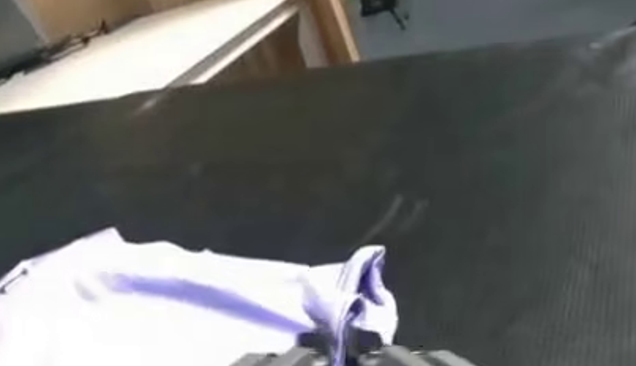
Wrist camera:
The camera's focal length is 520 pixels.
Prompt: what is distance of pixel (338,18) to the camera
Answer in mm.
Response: I'd say 1118 millimetres.

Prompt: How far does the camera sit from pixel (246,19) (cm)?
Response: Somewhere near 106.1 centimetres.

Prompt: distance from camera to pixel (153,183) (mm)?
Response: Estimated at 495 millimetres.

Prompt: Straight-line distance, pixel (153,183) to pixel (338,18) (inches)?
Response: I get 29.2 inches.

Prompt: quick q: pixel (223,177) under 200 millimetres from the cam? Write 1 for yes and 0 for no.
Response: 0

